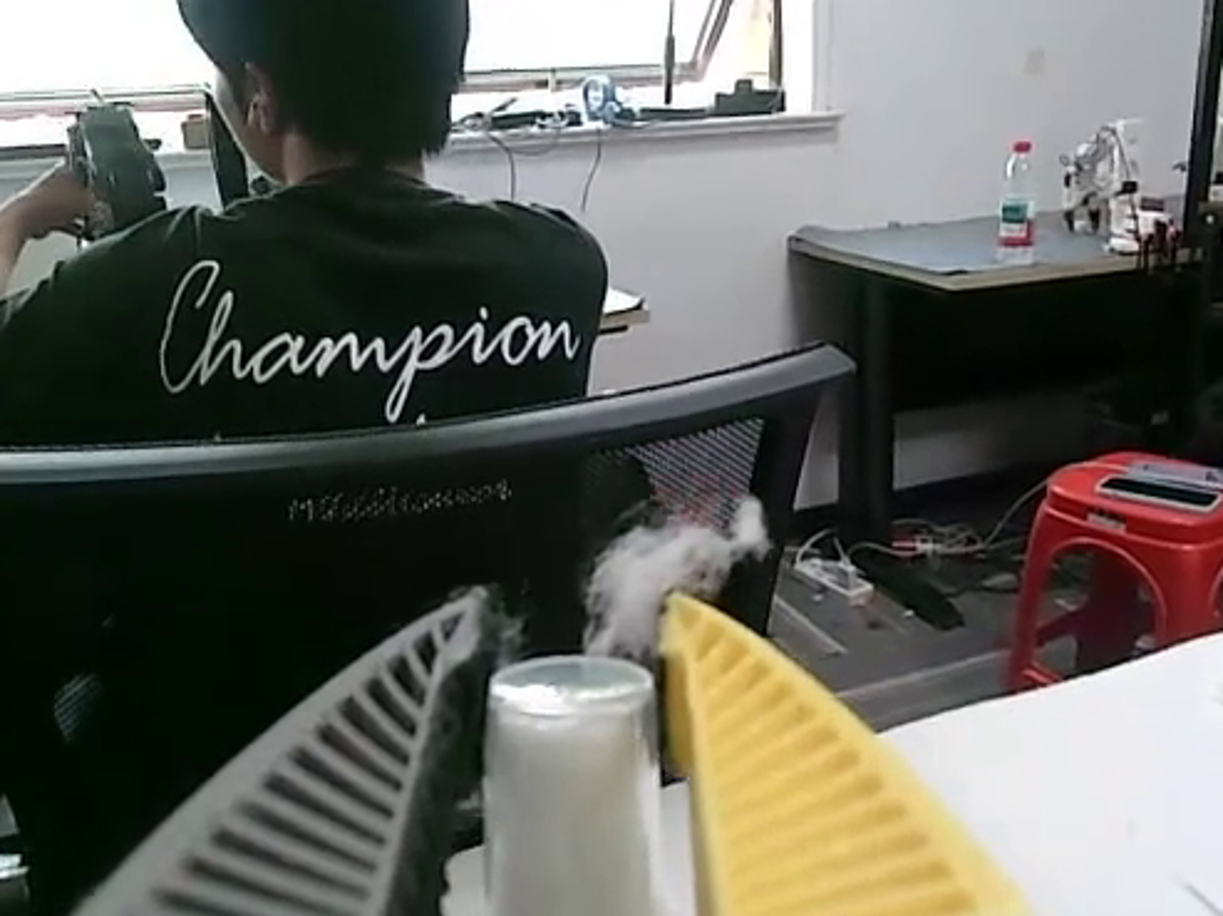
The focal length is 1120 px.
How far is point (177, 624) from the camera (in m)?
0.519
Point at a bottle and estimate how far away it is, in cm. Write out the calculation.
Location: (1015, 217)
Edge pixels: (1014, 264), (1021, 142)
Size in the image = √((1021 − 1014)² + (264 − 142)²) = 122 px
True size ≈ 18.6 cm
Depth = focal length × true size ÷ size in the image = 1120 × 18.6 ÷ 122 = 170.8 cm
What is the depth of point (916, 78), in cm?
210.7
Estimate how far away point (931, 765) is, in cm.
51.7
